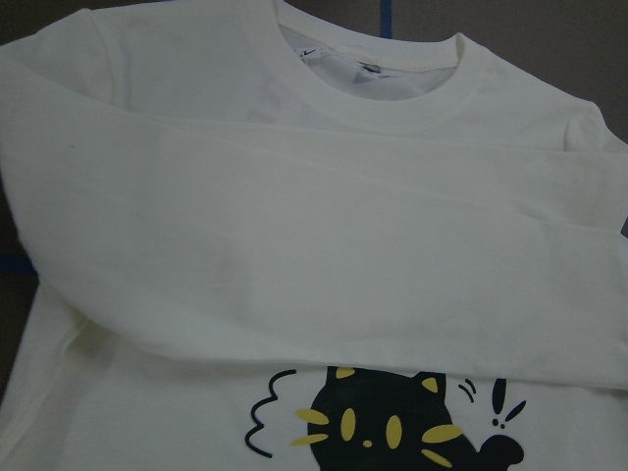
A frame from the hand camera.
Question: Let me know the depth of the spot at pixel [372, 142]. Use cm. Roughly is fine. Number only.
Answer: 34

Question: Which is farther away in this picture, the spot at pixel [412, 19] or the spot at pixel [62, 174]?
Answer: spot at pixel [412, 19]

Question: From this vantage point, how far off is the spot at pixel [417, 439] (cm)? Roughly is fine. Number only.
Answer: 29

